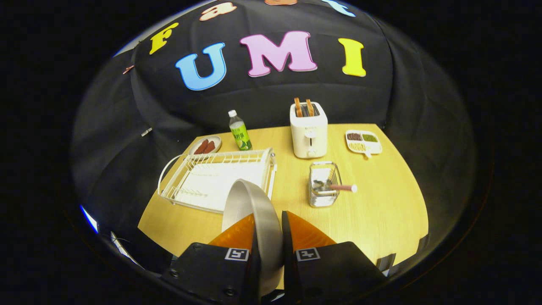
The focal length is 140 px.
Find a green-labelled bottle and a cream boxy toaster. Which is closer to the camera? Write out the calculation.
Green-labelled bottle: at (238, 127), depth ≈ 49.4 cm
Cream boxy toaster: at (309, 126), depth ≈ 39.2 cm
Comparison: 39.2 < 49.4
Closer: cream boxy toaster
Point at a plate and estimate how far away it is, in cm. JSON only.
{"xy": [213, 138], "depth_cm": 70.5}
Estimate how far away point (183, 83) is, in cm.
56.3
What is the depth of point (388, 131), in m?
0.739
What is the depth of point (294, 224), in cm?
10.9
